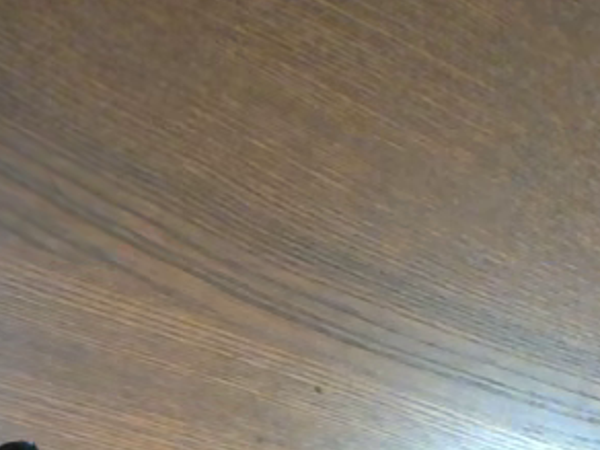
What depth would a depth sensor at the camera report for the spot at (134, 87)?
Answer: ~0.246m
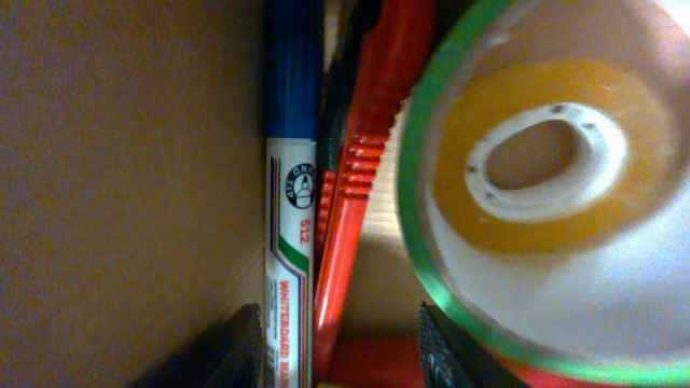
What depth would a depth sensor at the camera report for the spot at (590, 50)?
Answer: ~0.095m
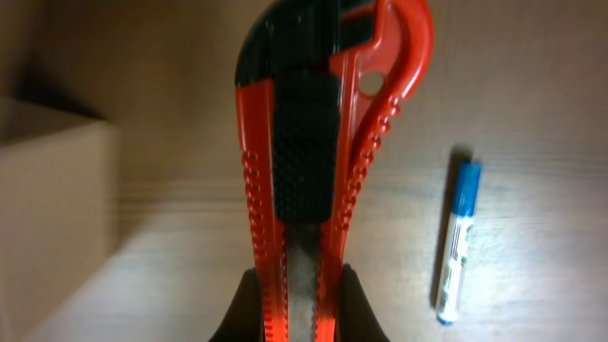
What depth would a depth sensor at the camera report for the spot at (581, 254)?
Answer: ~0.226m
